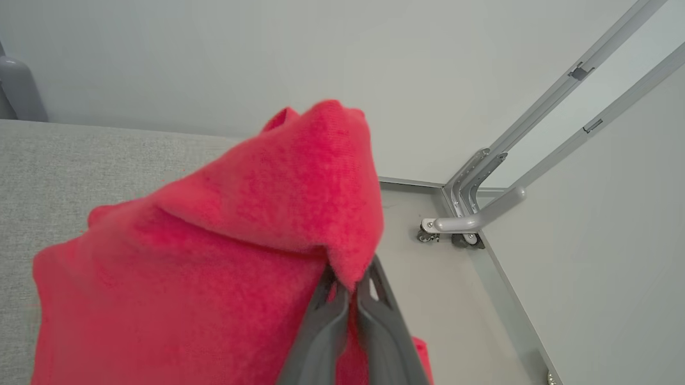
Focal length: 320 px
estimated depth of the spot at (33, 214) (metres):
0.236
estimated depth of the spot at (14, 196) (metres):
0.241
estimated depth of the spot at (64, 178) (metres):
0.267
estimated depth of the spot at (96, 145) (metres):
0.303
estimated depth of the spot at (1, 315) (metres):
0.187
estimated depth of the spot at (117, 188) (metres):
0.277
